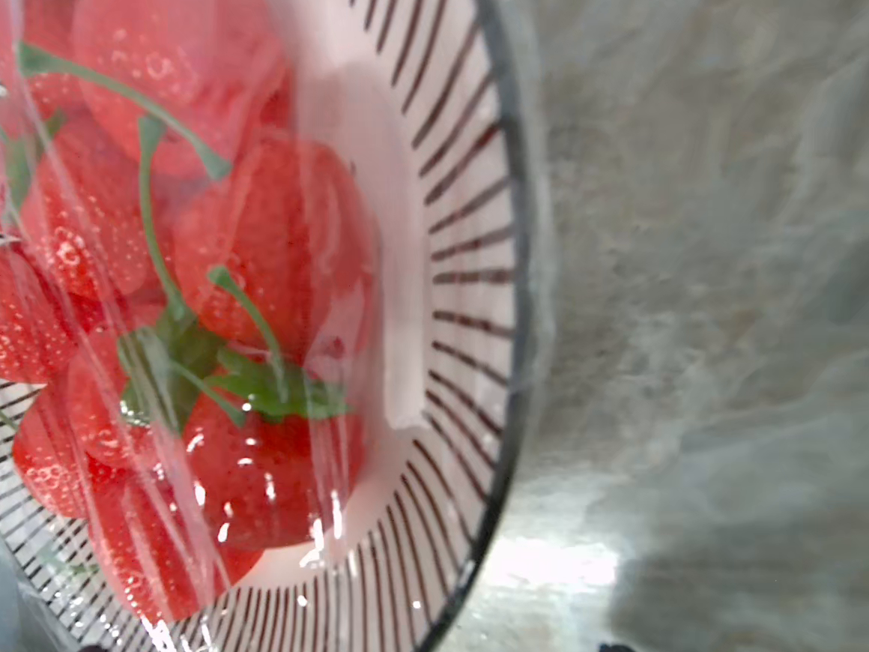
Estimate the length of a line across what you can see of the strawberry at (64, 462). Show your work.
True size ≈ 3.1 cm
Edges: (27, 409), (90, 500)
Apparent size = √((90 - 27)² + (500 - 409)²) = 111 px
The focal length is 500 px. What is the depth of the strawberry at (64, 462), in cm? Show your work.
Distance from the camera = focal length · true size / apparent size = 500 · 3.1 / 111 = 14.0 cm
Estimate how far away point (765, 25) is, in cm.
7.9
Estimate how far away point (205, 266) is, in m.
0.100
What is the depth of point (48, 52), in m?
0.107
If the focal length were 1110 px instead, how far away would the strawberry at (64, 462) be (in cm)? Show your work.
Distance from the camera = focal length · true size / apparent size = 1110 · 3.1 / 111 = 31.0 cm
